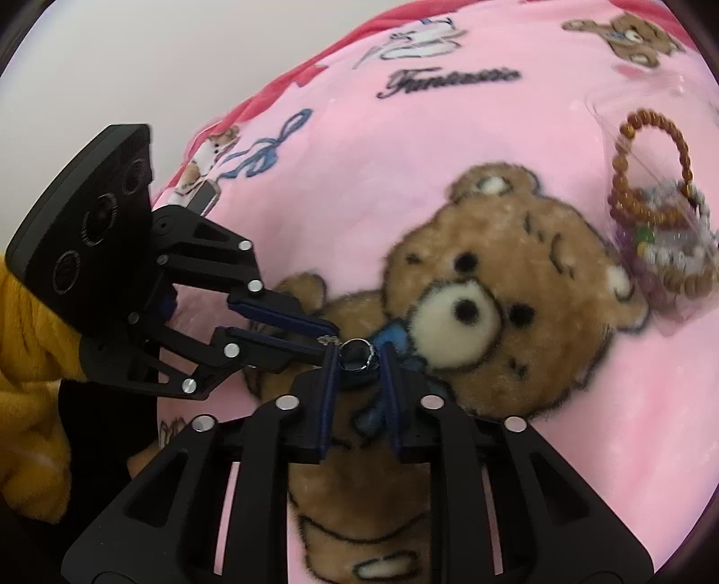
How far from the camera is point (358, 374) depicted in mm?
125

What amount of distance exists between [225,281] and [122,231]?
66 mm

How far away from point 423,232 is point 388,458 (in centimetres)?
11.6

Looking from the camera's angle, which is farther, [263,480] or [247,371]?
[247,371]

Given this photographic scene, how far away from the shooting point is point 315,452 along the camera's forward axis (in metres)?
0.065

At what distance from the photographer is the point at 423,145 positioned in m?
0.188

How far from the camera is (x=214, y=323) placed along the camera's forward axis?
0.203 metres

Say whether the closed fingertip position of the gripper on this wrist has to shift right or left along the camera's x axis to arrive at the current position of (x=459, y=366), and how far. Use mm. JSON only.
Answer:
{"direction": "right", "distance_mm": 41}

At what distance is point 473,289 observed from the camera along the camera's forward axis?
4.64 inches

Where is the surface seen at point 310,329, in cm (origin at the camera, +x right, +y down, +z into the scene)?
(-2.4, 2.3, 13.9)

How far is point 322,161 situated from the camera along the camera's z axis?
243 mm

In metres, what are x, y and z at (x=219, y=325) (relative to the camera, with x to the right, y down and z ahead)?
(-0.111, 0.033, 0.200)

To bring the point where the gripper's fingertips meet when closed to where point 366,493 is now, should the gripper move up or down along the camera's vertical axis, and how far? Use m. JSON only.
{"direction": "down", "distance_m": 0.054}

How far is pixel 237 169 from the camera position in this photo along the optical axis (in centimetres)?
34.3

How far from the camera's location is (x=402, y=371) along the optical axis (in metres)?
0.098

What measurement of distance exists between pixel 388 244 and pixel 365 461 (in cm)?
11.5

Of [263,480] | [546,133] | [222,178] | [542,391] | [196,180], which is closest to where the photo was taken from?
[263,480]

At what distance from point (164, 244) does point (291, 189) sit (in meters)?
0.137

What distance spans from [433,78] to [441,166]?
0.150 metres

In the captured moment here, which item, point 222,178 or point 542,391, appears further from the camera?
point 222,178

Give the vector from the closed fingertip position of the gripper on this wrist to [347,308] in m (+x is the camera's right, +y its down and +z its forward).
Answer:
(-0.007, -0.023, 0.019)

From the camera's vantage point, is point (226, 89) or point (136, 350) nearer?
point (136, 350)

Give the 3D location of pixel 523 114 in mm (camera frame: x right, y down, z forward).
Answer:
(124, -128, 151)

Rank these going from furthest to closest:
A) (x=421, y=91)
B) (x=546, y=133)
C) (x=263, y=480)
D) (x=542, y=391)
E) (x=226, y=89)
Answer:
1. (x=226, y=89)
2. (x=421, y=91)
3. (x=546, y=133)
4. (x=542, y=391)
5. (x=263, y=480)

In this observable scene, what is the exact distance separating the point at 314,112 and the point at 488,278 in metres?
0.332

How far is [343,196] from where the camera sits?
19.9 centimetres

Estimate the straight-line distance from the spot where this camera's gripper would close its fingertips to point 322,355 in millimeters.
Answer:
18
